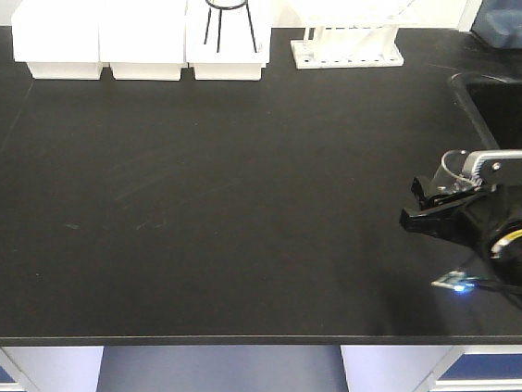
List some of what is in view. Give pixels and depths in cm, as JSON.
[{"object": "blue plastic container", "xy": [501, 23], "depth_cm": 95.3}, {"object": "white test tube rack", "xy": [345, 33], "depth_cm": 92.1}]
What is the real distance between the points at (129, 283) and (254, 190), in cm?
24.5
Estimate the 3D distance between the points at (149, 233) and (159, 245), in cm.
2.6
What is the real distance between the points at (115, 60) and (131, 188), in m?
0.29
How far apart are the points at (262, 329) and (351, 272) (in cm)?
14.9
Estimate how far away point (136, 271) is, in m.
0.61
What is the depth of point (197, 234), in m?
0.65
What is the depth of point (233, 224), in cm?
67.2
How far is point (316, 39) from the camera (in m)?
0.92
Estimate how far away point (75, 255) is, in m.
0.63
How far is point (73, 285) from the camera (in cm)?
60.0
